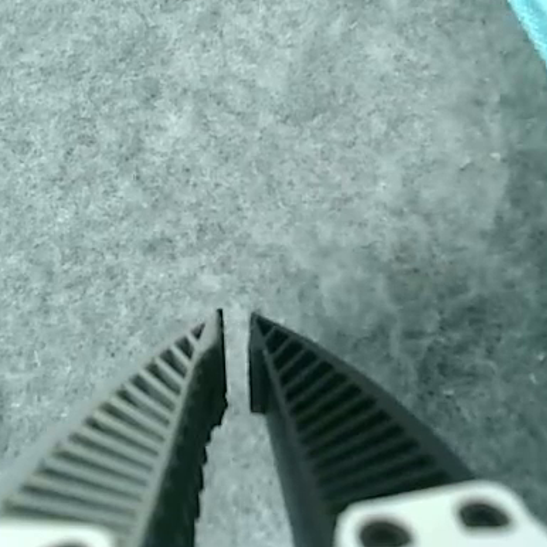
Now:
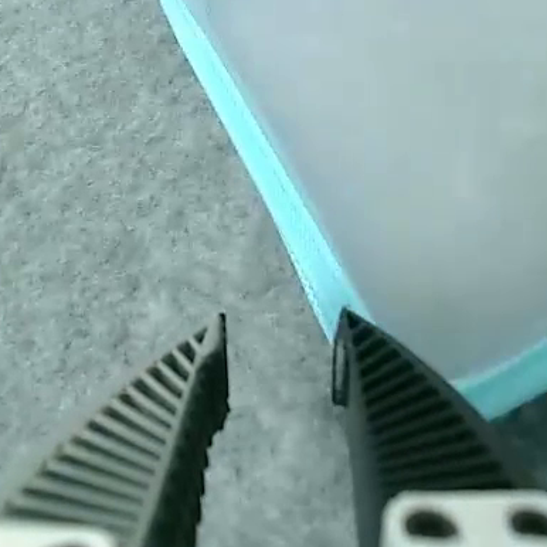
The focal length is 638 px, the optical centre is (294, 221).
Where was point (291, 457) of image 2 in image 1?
[322, 305]
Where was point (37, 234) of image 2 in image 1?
[37, 18]
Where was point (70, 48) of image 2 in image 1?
out of view
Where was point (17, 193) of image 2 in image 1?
out of view
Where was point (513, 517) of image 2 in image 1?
on the gripper
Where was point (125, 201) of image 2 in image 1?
out of view
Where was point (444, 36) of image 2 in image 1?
out of view
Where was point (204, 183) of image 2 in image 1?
out of view
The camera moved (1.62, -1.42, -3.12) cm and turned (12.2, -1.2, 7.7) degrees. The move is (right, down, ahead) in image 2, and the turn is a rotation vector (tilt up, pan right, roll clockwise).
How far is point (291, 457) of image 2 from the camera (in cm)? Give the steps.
Match in image 1: (322, 305)
Lens distortion: small
Without the rotation = (322, 305) rotated by (-12.2, 1.2, -7.7) degrees = (358, 443)
Parallax in x = 358 - 291 = 67 px
Pixels from centre = 358 - 294 = 64 px
Depth = (focal length · move right - pixels from centre · move ahead) / parallax = (638 · 1.62 - 64 · (-3.12)) / 67 = (1033.56 - (-199.68)) / 67 = 1233.24 / 67 = 18.4 cm
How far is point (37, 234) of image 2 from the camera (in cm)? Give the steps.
Match in image 1: (37, 18)
Lens distortion: small
Without the rotation = (37, 18) rotated by (-12.2, 1.2, -7.7) degrees = (47, 194)
Parallax in y = 194 - 234 = -40 px
Pixels from centre = 194 - 221 = -27 px
Depth = (focal length · move down - pixels from centre · move ahead) / parallax = (638 · (-1.42) - (-27) · (-3.12)) / (-40) = (-905.96 - 84.24) / (-40) = -990.2 / (-40) = 24.8 cm
